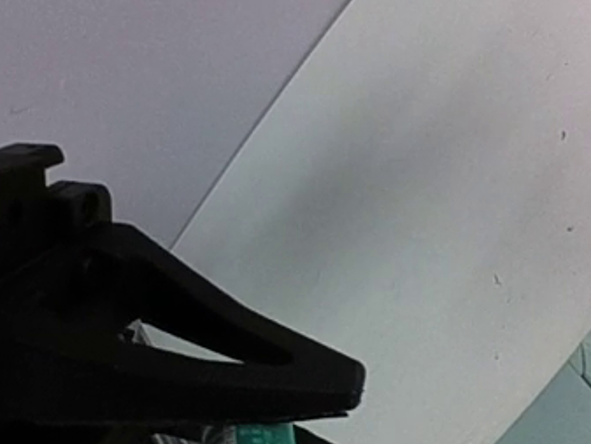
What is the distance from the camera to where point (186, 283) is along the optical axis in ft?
0.472

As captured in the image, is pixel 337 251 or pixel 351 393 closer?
pixel 351 393

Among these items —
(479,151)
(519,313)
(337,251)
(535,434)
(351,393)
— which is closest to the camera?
(351,393)

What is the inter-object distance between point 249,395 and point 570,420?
0.296 m

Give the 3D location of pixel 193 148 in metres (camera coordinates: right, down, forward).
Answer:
(-0.103, -0.075, 0.604)

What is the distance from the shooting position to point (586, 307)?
13.79 inches

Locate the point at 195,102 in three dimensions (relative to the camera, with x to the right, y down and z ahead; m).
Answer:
(-0.098, -0.117, 0.579)

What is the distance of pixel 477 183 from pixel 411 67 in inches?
5.52

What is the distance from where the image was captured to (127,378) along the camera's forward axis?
0.349 ft

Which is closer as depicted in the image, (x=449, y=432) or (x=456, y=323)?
(x=449, y=432)

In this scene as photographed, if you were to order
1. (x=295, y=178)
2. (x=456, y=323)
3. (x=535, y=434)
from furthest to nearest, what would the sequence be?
(x=295, y=178) > (x=456, y=323) > (x=535, y=434)

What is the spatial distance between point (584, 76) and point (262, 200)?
12.43 inches

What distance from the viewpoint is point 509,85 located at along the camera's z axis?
1.462 feet

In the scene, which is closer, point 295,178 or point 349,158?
point 349,158

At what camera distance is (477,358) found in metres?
0.388

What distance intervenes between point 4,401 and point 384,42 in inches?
20.01

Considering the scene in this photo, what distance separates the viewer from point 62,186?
0.485ft

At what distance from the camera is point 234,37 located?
56.3 cm

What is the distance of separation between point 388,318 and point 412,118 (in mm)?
171

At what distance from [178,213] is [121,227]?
0.483 metres

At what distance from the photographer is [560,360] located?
1.149 ft

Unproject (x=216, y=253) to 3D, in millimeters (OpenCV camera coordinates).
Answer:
(-79, 31, 600)

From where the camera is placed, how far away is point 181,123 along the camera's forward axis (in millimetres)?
584
